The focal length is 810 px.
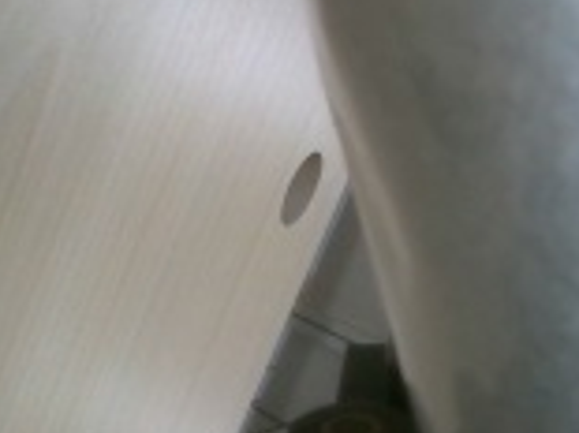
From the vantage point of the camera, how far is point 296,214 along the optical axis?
0.53 m

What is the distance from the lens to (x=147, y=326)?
407mm

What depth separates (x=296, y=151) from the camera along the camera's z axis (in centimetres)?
48.2

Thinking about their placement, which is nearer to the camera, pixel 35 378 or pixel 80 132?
pixel 80 132

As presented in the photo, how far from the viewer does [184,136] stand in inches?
14.18

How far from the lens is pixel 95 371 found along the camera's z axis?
37.8 centimetres

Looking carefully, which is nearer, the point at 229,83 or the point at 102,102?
the point at 102,102

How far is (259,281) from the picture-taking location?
0.52m

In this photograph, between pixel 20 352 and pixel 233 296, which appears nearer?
pixel 20 352

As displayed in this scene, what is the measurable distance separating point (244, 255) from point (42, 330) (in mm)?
170

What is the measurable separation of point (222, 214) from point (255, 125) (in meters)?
0.05

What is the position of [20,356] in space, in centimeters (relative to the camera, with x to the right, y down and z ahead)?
(-9.8, 5.3, 32.2)

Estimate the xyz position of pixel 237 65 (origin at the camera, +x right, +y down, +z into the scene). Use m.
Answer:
(-0.022, -0.067, 0.374)

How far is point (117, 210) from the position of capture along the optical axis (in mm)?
337

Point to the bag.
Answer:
(573, 263)

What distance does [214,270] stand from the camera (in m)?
0.45

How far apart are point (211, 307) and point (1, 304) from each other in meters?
0.18

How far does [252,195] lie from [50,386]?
0.15 m
